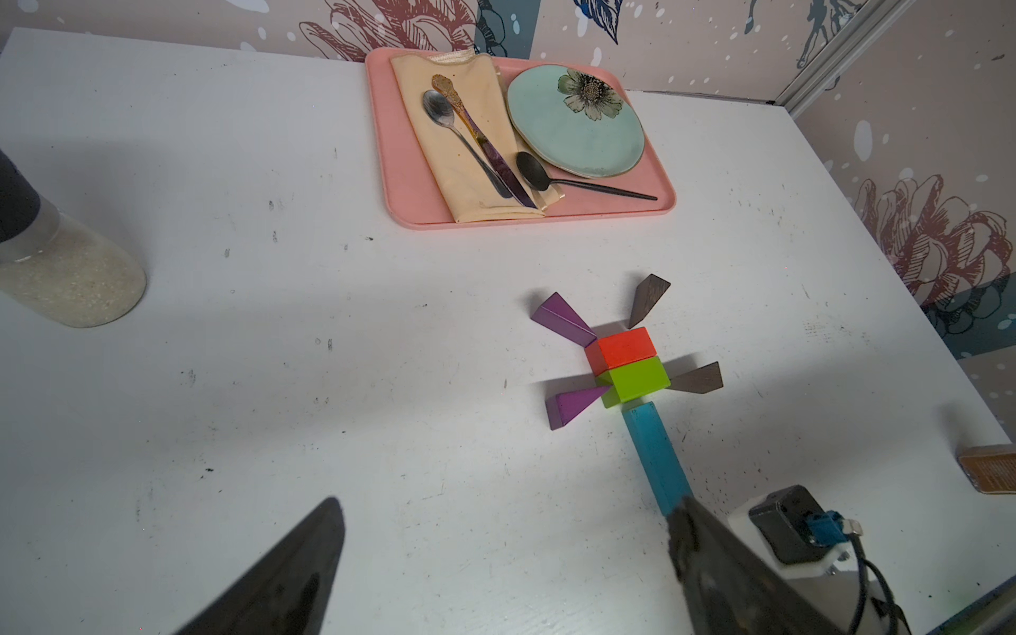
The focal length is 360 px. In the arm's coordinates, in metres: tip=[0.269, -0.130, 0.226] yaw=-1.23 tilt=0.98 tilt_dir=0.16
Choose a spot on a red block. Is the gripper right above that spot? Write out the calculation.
Red block: pixel (629, 347)
Spot straight below the gripper: (434, 513)
Gap right in the picture ≈ 0.174 m
Gap up in the picture ≈ 0.136 m
Picture right, in the arm's axes = (cos(yaw), sin(yaw)) = (cos(-1.23), sin(-1.23)) = (0.334, -0.942)
Picture up, in the arm's axes = (-sin(yaw), cos(yaw)) = (0.942, 0.334)
Move = gap right · picture right + gap up · picture up = 0.174 · (0.334, -0.942) + 0.136 · (0.942, 0.334) = (0.186, -0.118) m
Target = tip + move = (0.269, -0.130) + (0.186, -0.118) = (0.455, -0.248) m
Distance to move = √(0.186² + (-0.118)²) = 0.220 m
Lined up (within 0.02 m)? 0.220 ≥ 0.02, so no
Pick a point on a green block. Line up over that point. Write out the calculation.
Green block: pixel (640, 378)
Spot straight below the gripper: (434, 513)
Gap right in the picture ≈ 0.180 m
Gap up in the picture ≈ 0.107 m
Picture right, in the arm's axes = (cos(yaw), sin(yaw)) = (cos(-1.23), sin(-1.23)) = (0.334, -0.942)
Picture up, in the arm's axes = (-sin(yaw), cos(yaw)) = (0.942, 0.334)
Move = gap right · picture right + gap up · picture up = 0.180 · (0.334, -0.942) + 0.107 · (0.942, 0.334) = (0.161, -0.134) m
Target = tip + move = (0.269, -0.130) + (0.161, -0.134) = (0.430, -0.264) m
Distance to move = √(0.161² + (-0.134)²) = 0.209 m
Already lined up (within 0.02 m)? 0.209 ≥ 0.02, so no
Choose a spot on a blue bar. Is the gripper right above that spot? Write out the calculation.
Blue bar: pixel (668, 481)
Spot straight below the gripper: (434, 513)
Gap right in the picture ≈ 0.203 m
Gap up in the picture ≈ 0.023 m
Picture right, in the arm's axes = (cos(yaw), sin(yaw)) = (cos(-1.23), sin(-1.23)) = (0.334, -0.942)
Picture up, in the arm's axes = (-sin(yaw), cos(yaw)) = (0.942, 0.334)
Move = gap right · picture right + gap up · picture up = 0.203 · (0.334, -0.942) + 0.023 · (0.942, 0.334) = (0.089, -0.184) m
Target = tip + move = (0.269, -0.130) + (0.089, -0.184) = (0.358, -0.314) m
Distance to move = √(0.089² + (-0.184)²) = 0.204 m
Lined up (within 0.02 m)? 0.204 ≥ 0.02, so no
